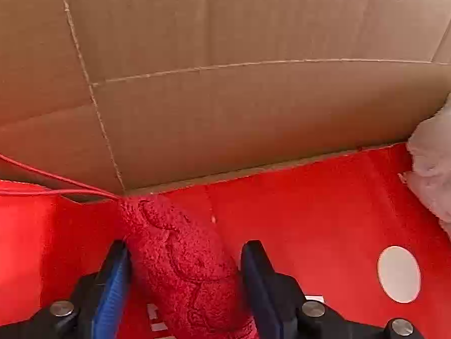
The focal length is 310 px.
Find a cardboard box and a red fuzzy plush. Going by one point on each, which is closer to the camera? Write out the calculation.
Cardboard box: at (154, 18), depth ≈ 8.0 cm
Red fuzzy plush: at (185, 267), depth ≈ 10.2 cm
Compare the depths: 8.0 < 10.2
Closer: cardboard box
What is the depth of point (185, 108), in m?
0.111
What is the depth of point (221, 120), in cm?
12.0
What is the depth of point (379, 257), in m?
0.123
